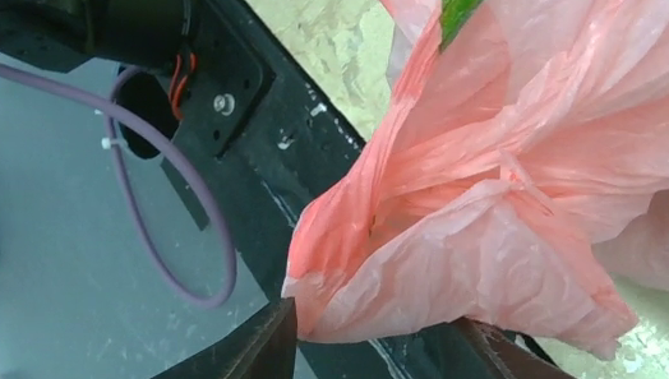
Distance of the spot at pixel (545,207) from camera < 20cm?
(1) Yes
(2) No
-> (1) Yes
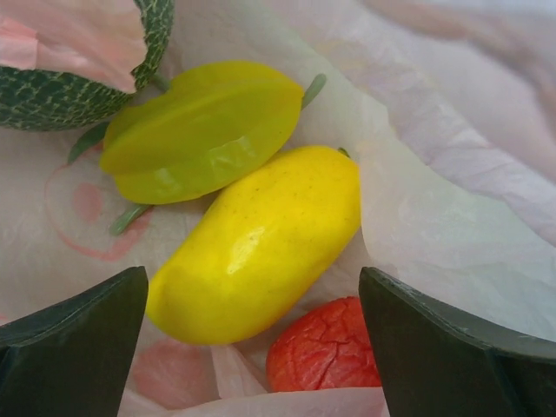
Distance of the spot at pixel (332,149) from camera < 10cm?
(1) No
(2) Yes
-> (1) No
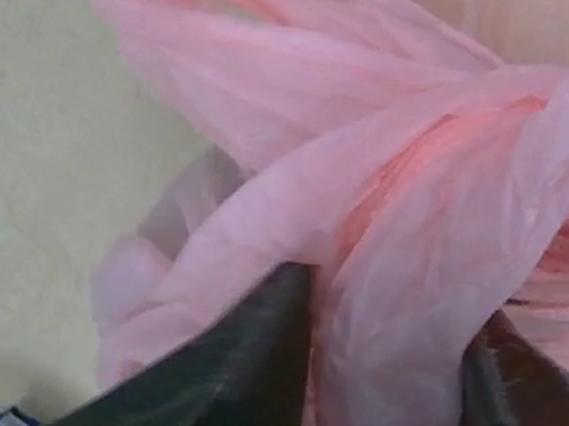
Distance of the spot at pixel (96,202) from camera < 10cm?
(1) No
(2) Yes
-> (1) No
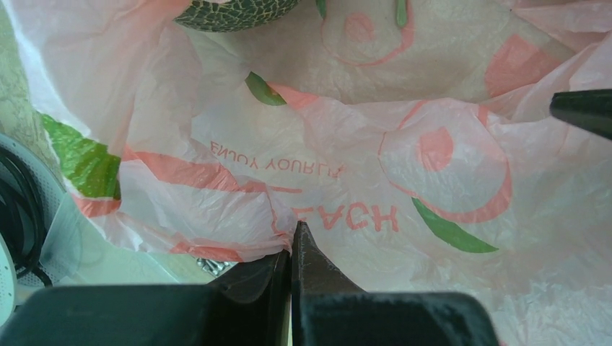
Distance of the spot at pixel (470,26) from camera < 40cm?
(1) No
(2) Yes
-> (2) Yes
